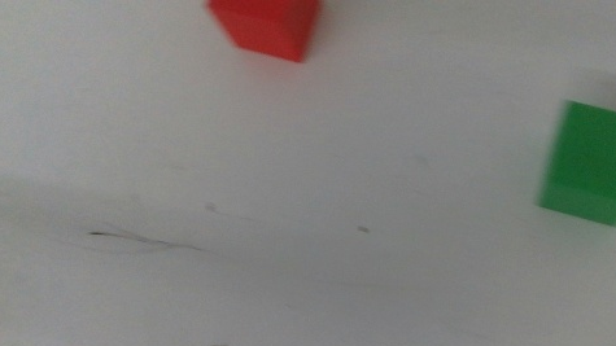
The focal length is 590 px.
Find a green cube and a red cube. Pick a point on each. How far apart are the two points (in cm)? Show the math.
Green cube: at (597, 163), depth ≈ 31.1 cm
Red cube: at (266, 26), depth ≈ 36.7 cm
Difference in the image plane ≈ 20.7 cm
Depth difference = 36.7 − 31.1 = 5.6 cm
Distance = √(difference in the image plane² + depth difference²) = √(20.7² + 5.6²) = 21.4 cm
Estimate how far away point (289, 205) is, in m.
0.38
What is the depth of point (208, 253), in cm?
38.1
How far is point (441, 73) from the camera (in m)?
0.39
